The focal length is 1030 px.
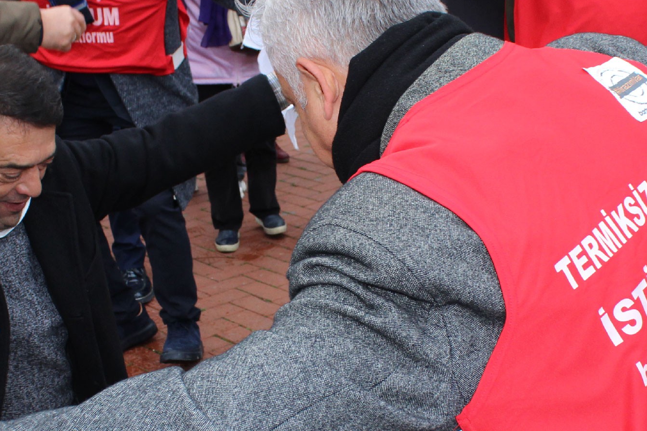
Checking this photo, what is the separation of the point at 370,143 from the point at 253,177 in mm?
4585

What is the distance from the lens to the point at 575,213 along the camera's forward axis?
1.30m

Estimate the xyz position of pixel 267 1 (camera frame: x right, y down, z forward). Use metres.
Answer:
(-0.09, -0.36, 1.75)

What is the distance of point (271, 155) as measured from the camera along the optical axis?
236 inches

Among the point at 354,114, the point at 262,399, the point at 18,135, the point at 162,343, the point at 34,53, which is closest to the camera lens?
the point at 262,399

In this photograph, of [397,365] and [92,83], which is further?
[92,83]

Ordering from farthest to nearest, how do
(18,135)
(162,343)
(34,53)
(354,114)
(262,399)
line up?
1. (162,343)
2. (34,53)
3. (18,135)
4. (354,114)
5. (262,399)

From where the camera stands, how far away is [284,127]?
2.85 meters

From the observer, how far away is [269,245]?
5.95m

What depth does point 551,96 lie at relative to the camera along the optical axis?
4.70 ft

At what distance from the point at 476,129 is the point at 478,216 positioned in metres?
0.16

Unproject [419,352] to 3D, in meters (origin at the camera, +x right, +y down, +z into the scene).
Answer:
(0.11, 0.16, 1.17)

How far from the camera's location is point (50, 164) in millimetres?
2593

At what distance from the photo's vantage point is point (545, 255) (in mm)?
1241

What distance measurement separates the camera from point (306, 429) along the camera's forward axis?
116 centimetres

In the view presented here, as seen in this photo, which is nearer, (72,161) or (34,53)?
(72,161)

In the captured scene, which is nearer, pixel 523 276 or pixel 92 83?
pixel 523 276

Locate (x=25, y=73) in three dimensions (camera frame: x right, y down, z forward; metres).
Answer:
(-0.70, -0.33, 2.44)

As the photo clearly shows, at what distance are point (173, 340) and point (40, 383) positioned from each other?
6.57ft

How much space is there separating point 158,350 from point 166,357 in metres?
0.28

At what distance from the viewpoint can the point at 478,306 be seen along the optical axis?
46.9 inches

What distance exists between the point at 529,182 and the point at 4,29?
93.5 inches

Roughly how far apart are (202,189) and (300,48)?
5.64m
